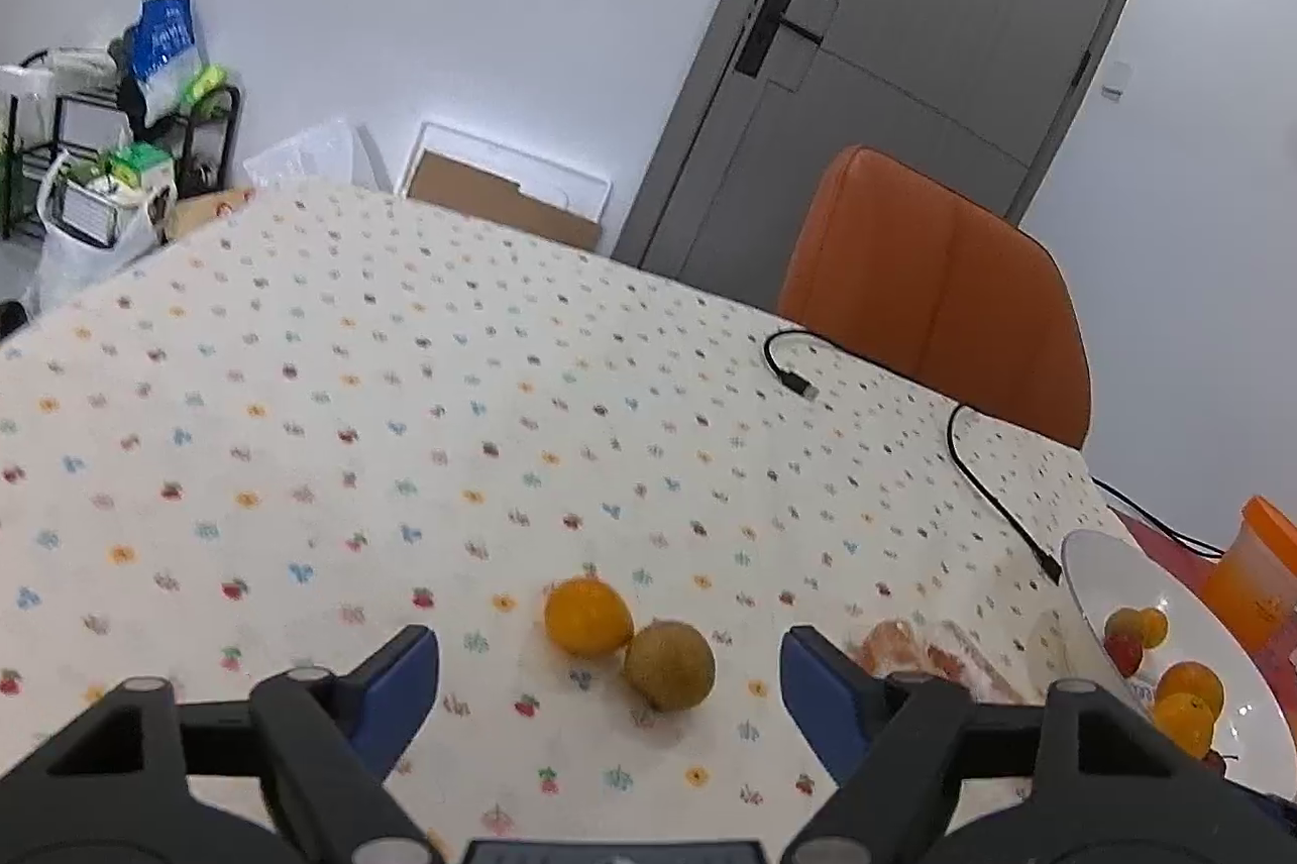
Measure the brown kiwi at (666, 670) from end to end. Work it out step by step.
Actual size ≈ 2.6 cm
Endpoints: (640, 697), (702, 635)
Size in pixels = √((702 - 640)² + (697 - 635)²) = 88 px
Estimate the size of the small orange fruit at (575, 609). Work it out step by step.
Actual size ≈ 2.7 cm
Endpoints: (553, 587), (617, 650)
Size in pixels = √((617 - 553)² + (650 - 587)²) = 90 px
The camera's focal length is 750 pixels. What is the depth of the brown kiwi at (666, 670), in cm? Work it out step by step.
Distance = focal length × actual size / size in pixels = 750 × 2.6 / 88 = 22.2 cm
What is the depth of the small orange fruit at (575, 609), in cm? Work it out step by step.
Distance = focal length × actual size / size in pixels = 750 × 2.7 / 90 = 22.5 cm
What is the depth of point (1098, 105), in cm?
138.3
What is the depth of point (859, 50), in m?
1.469
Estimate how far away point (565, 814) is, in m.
0.180
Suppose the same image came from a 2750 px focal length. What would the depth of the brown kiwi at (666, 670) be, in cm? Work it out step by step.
Distance = focal length × actual size / size in pixels = 2750 × 2.6 / 88 = 81.2 cm
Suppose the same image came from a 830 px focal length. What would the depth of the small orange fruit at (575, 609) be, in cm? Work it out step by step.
Distance = focal length × actual size / size in pixels = 830 × 2.7 / 90 = 24.9 cm
